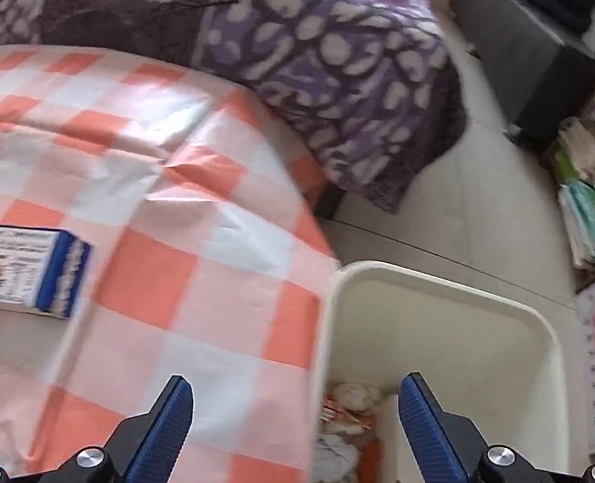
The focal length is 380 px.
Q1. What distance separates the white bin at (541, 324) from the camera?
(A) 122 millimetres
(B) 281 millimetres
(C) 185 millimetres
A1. (B)

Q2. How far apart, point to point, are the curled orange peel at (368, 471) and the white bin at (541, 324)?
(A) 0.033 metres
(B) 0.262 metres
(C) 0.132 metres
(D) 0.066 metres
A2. (B)

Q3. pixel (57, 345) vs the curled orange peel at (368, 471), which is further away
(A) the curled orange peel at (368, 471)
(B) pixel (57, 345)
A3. (A)

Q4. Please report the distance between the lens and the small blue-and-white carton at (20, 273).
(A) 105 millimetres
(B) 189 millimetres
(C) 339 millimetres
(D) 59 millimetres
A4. (B)

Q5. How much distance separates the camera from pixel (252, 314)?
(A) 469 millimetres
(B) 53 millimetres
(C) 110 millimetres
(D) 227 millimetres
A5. (D)

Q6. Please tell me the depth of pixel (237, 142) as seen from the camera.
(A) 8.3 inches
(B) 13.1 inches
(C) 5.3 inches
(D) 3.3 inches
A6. (B)

